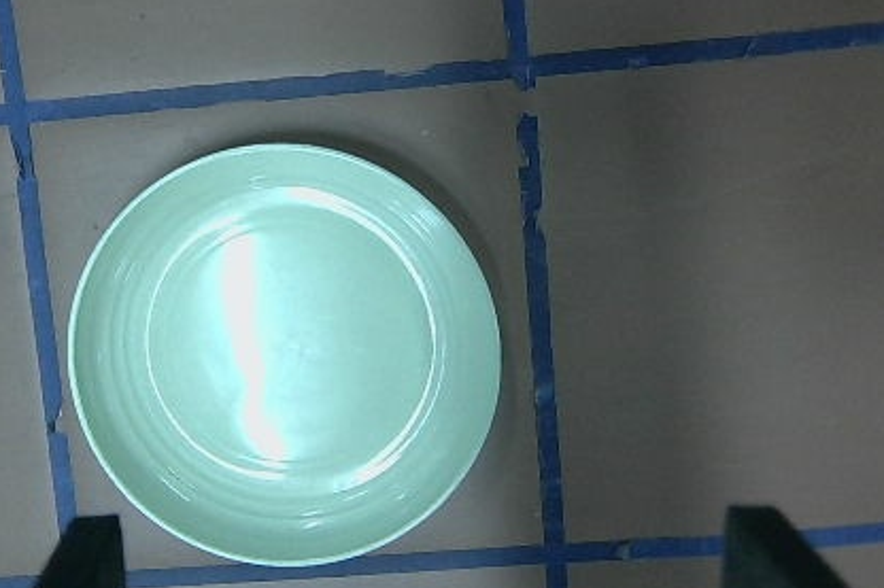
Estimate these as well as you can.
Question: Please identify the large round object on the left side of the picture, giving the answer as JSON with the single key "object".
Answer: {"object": "plate"}

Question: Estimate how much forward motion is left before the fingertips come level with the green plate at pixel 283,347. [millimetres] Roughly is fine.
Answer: 315 millimeters forward.

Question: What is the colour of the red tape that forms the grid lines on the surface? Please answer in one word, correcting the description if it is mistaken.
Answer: Blue

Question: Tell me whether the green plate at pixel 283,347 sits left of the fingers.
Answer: yes

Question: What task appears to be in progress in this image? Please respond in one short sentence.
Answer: A gripper appears to be positioned over a plate, either to pick it up or after setting it down.

